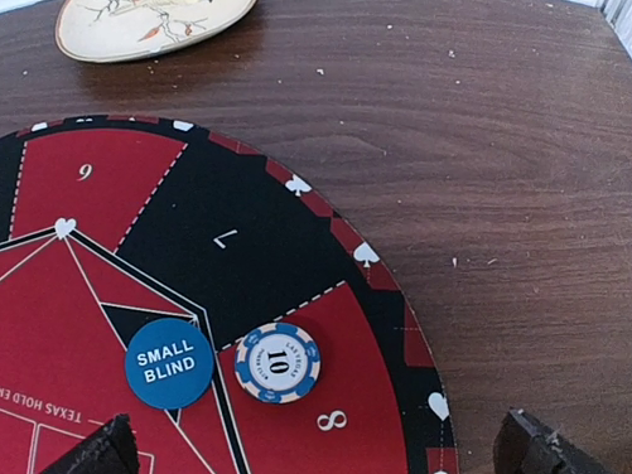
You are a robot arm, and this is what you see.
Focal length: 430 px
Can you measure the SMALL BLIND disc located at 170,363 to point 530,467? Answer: 176 mm
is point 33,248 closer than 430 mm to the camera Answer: yes
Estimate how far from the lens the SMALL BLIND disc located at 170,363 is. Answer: 205 mm
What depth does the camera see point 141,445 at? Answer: 188 mm
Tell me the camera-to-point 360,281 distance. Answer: 229 mm
